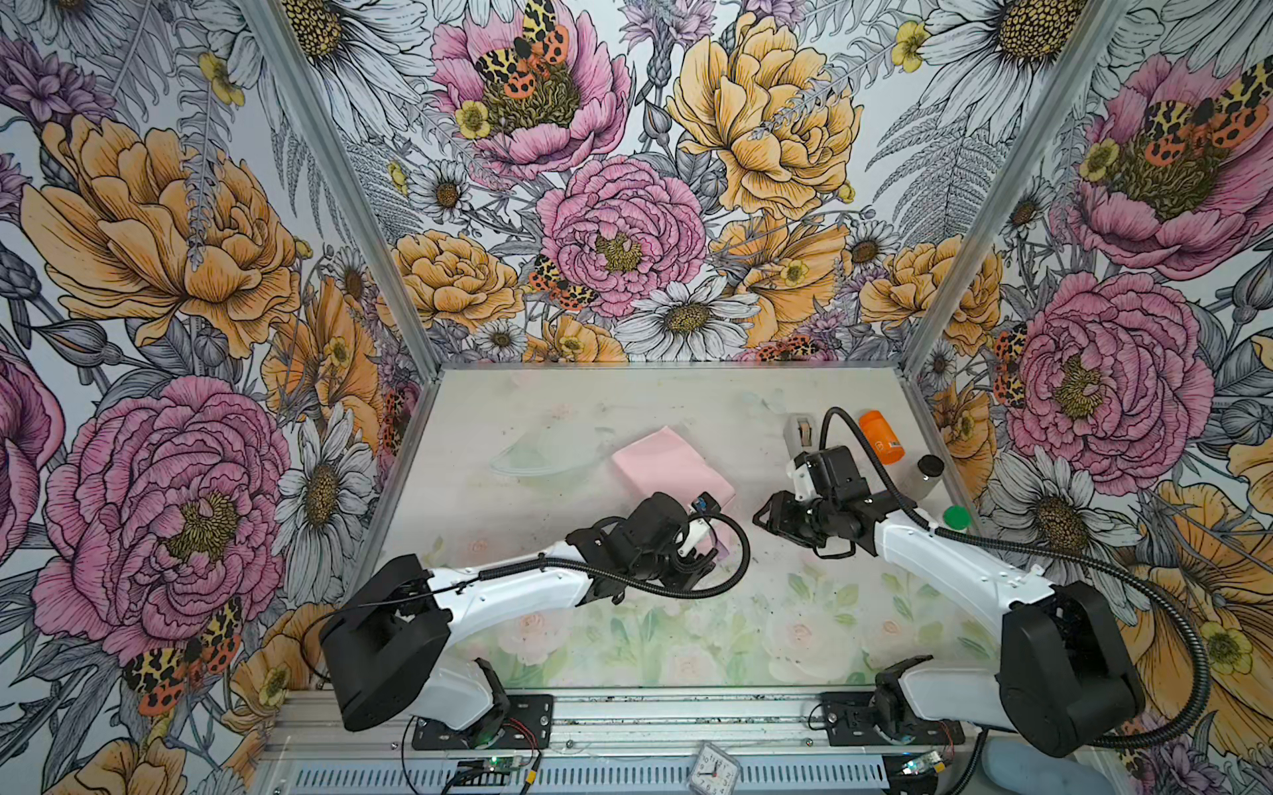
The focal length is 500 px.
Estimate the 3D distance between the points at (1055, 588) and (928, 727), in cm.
35.4
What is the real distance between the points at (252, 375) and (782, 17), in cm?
94.1
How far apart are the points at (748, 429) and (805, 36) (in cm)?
72.5
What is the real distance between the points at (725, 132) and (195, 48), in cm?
74.6
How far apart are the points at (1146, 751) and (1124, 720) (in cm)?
42.1
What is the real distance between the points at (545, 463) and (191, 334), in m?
0.603
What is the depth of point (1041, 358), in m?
0.873
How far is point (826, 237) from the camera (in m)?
1.035
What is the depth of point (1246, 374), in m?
0.577
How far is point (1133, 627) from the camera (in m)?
0.709
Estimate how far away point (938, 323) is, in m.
1.161
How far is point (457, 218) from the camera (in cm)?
99.7
